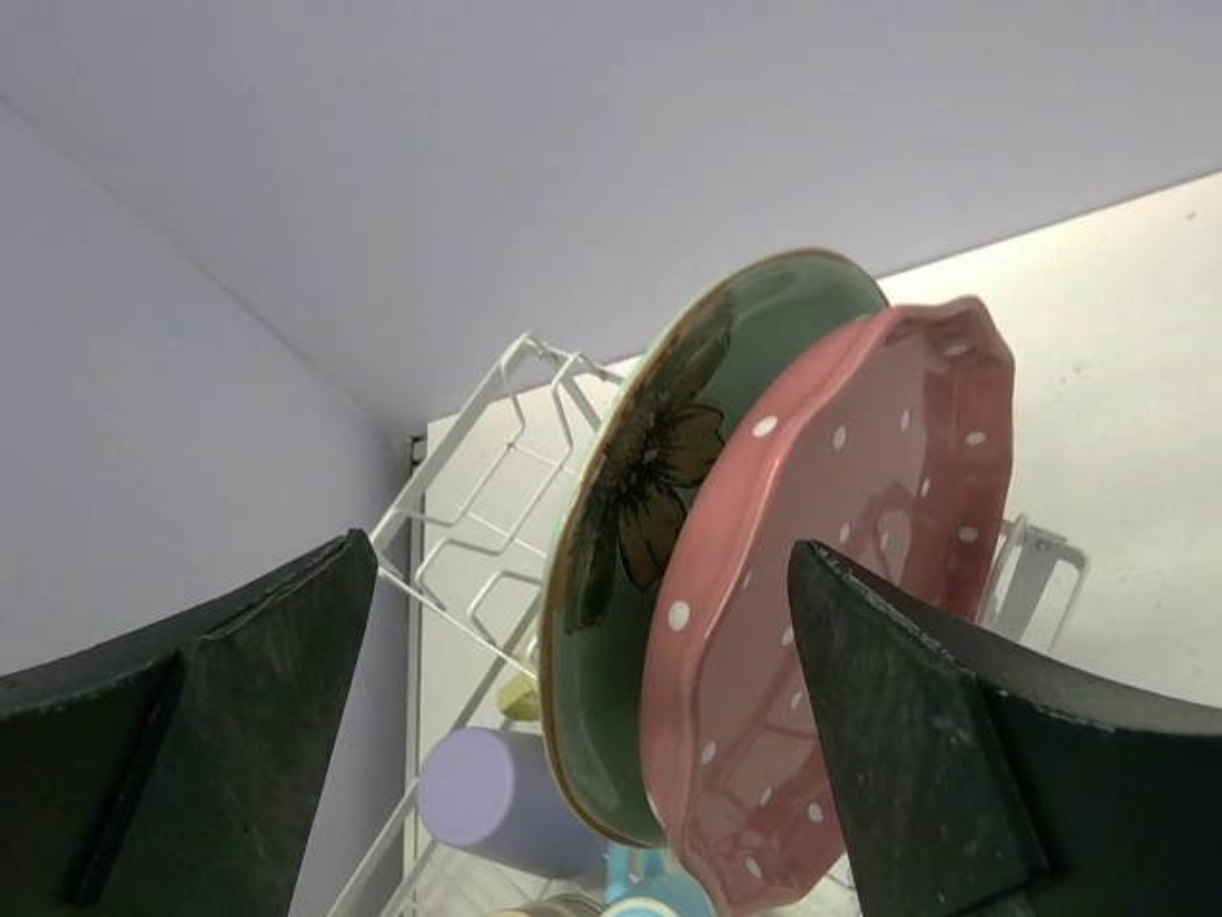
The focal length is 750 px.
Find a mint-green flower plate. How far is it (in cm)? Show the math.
Position in the image: (736, 339)
Opposite edges: (565, 797), (789, 253)
Size in pixels = √((789 − 565)² + (797 − 253)²) = 588 px
Real size ≈ 16.3 cm
Depth = focal length × real size / size in pixels = 750 × 16.3 / 588 = 20.8 cm
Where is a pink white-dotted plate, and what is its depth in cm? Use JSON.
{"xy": [875, 453], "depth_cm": 22.8}
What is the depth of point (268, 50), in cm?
43.8
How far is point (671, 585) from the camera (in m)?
0.166
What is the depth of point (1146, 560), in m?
0.490
